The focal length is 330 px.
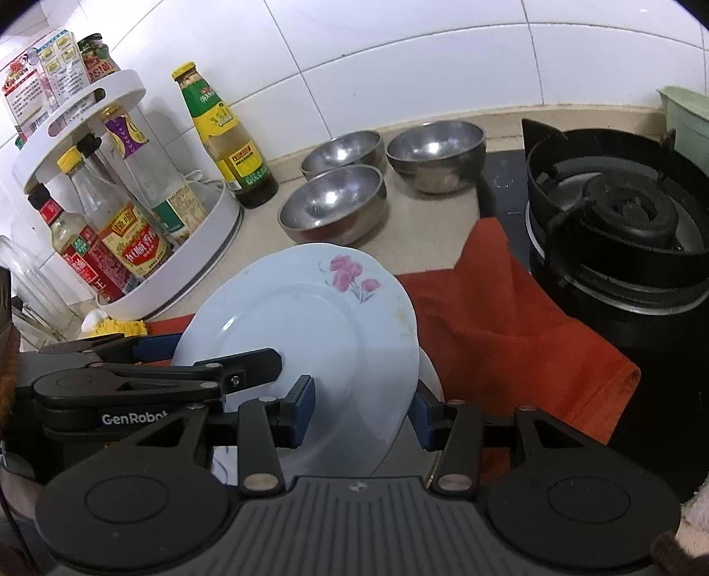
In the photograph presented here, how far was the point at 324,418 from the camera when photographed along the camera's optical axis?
0.133 m

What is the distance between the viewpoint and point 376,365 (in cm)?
13.3

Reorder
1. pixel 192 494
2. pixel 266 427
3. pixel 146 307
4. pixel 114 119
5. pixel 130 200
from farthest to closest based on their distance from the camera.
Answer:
1. pixel 146 307
2. pixel 130 200
3. pixel 114 119
4. pixel 266 427
5. pixel 192 494

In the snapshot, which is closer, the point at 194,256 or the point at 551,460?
the point at 551,460

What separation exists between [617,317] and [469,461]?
0.627ft

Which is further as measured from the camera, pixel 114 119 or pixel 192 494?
pixel 114 119

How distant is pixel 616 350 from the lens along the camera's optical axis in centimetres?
14.3

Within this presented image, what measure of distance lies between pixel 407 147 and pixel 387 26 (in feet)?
0.580

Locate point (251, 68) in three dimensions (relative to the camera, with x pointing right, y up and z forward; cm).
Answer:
(-15.2, 35.1, 37.5)

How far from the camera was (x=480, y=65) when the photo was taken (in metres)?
0.319

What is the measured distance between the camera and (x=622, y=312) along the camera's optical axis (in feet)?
0.569

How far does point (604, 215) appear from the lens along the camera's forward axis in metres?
0.194

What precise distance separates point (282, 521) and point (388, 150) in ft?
1.144

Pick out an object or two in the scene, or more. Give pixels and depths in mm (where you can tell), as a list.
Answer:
- white plate (432, 377)
- black gas stove (621, 221): 186 mm

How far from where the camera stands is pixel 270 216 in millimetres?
451

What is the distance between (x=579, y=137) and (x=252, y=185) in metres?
0.438

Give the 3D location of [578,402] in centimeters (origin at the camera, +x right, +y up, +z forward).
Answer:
(11.3, -4.8, 13.7)

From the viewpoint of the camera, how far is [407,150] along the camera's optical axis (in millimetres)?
345
